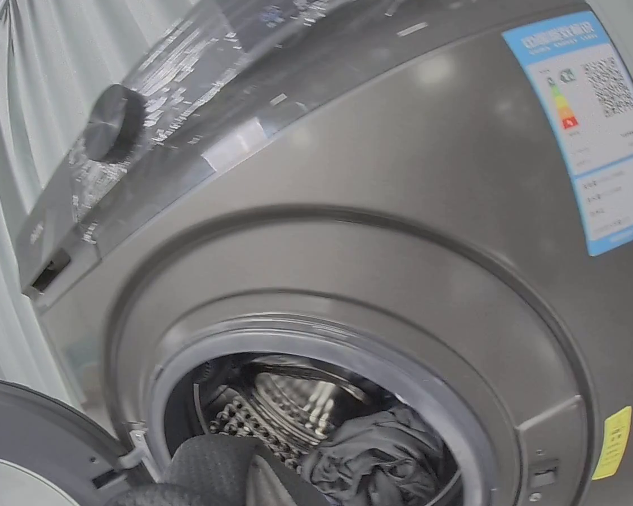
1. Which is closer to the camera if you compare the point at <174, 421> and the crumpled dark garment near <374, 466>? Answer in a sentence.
Of the point at <174, 421> and the crumpled dark garment near <374, 466>, the camera is closer to the point at <174, 421>.
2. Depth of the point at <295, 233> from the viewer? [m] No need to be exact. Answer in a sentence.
From the lens, the point at <295, 233> is about 0.17 metres away.
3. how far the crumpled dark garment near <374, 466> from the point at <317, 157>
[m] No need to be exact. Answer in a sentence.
The distance separating the crumpled dark garment near <374, 466> and the point at <317, 157> is roughly 0.37 metres.
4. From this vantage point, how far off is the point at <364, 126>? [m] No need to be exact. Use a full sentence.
The distance between the camera and the point at <364, 126> comes out to 0.15 metres.
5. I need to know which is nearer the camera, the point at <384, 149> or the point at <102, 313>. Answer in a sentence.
Checking the point at <384, 149> against the point at <102, 313>, the one with less depth is the point at <384, 149>.
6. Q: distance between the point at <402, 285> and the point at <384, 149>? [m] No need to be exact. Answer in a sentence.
The distance separating the point at <402, 285> and the point at <384, 149> is roughly 0.07 metres.
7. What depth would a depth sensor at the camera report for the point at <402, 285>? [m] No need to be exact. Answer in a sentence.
The range from the camera to the point at <402, 285> is 0.16 metres.
